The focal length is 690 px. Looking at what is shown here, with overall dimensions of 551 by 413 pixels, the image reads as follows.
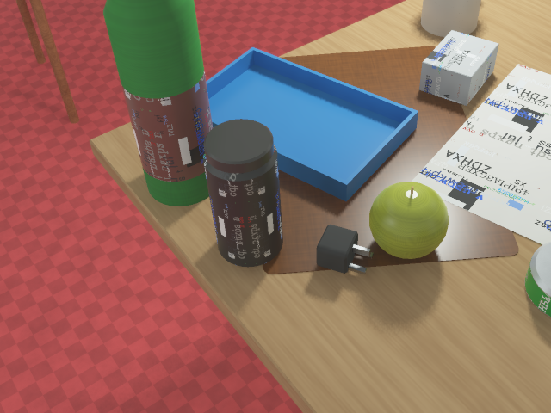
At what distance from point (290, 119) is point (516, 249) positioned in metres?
0.331

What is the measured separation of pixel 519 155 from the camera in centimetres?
83.4

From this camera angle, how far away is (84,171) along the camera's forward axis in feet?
6.343

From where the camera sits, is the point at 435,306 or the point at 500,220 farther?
the point at 500,220

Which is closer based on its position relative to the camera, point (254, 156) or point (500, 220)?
point (254, 156)

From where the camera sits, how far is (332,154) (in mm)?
848

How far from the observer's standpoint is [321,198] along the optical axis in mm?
800

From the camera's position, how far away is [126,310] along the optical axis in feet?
5.211

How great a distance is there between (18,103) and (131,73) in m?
1.651

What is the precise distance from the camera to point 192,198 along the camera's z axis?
31.45 inches

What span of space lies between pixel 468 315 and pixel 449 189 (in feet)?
0.576

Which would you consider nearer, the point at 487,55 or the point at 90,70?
the point at 487,55

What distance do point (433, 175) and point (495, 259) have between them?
13.7cm

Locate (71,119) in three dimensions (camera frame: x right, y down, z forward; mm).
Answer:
(-612, -263, 2078)

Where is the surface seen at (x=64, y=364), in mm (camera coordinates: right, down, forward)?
(-457, 342, 1495)

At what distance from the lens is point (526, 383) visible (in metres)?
0.623

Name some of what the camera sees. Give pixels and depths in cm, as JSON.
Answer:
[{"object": "jar", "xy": [244, 191], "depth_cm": 64.7}, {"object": "box", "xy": [458, 67], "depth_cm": 88.9}, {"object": "tray", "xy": [312, 120], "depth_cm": 89.8}, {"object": "plug", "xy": [340, 250], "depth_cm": 70.0}]

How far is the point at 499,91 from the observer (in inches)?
36.36
